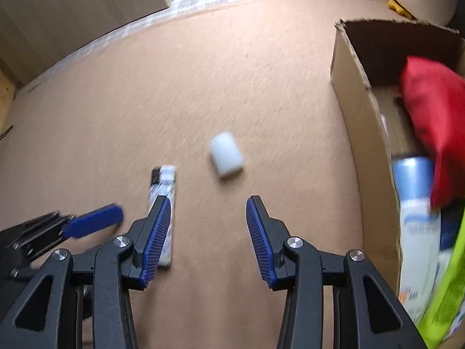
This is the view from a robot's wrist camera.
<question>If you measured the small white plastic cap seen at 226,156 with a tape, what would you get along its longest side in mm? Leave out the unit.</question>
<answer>33</answer>
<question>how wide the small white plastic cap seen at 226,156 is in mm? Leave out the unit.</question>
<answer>22</answer>
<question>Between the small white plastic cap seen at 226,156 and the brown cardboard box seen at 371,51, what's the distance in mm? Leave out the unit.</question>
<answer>156</answer>
